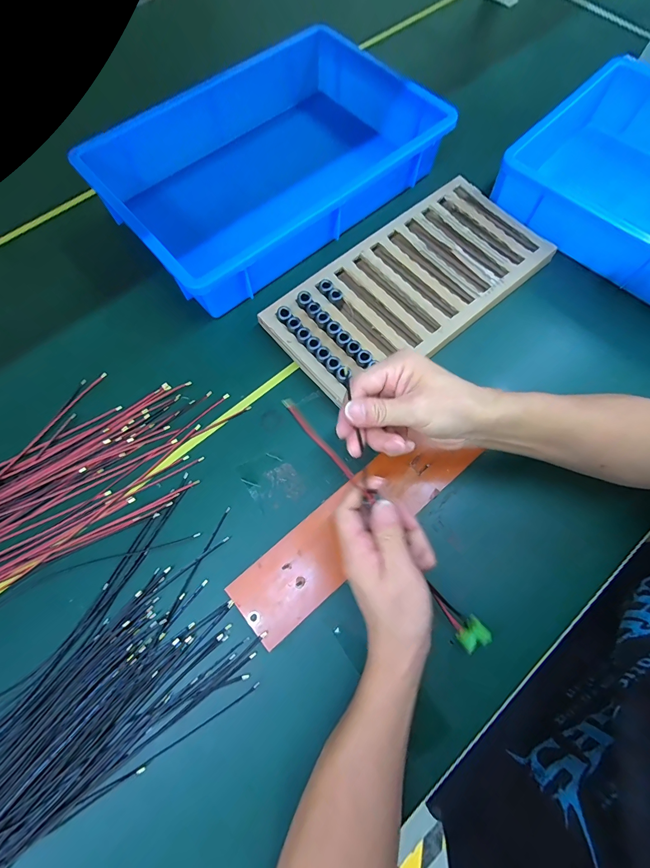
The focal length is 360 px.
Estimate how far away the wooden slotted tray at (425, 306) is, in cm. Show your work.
Endpoints: (303, 372), (522, 223)
Real size: about 34.2 cm
Apparent size = sqrt((522 - 303)^2 + (372 - 223)^2) = 265 px
Depth = focal length * real size / apparent size = 360 * 34.2 / 265 = 46.5 cm
